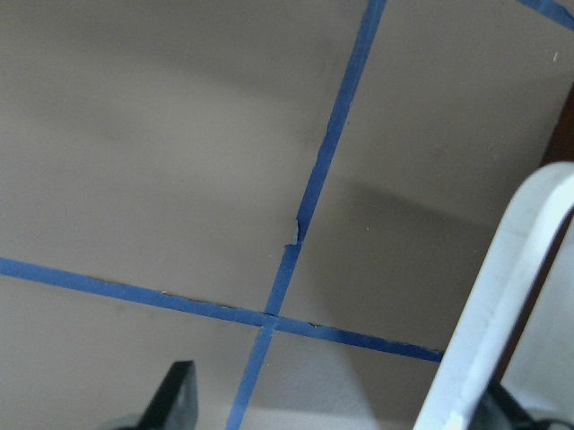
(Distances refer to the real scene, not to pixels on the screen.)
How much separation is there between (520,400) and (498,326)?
74mm

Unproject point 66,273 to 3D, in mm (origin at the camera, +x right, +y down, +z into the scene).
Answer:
(-130, 35, 238)

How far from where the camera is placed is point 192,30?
0.723 ft

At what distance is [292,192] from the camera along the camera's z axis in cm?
25.5

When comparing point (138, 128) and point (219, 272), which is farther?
point (219, 272)

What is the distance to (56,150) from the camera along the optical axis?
22.1 cm

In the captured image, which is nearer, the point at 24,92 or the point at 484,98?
the point at 24,92

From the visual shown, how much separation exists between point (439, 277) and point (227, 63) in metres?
0.201

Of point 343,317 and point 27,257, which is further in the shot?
point 343,317

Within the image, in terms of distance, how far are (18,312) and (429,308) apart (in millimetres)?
264

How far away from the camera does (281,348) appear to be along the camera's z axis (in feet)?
0.920

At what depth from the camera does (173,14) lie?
0.217 metres

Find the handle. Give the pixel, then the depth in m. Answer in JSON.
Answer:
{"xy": [502, 287], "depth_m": 0.159}

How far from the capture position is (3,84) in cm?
20.8

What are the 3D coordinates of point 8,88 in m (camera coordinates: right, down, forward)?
(-0.144, -0.063, 0.209)

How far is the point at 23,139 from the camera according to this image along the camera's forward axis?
0.216 meters

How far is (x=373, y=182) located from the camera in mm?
264

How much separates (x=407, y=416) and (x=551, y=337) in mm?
156
